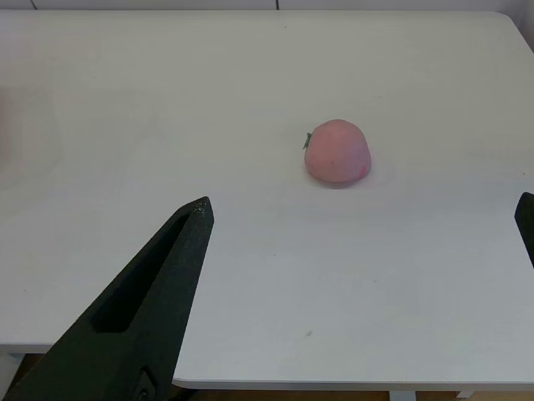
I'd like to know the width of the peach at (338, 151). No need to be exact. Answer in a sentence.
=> The peach at (338, 151) is approximately 7 cm in width.
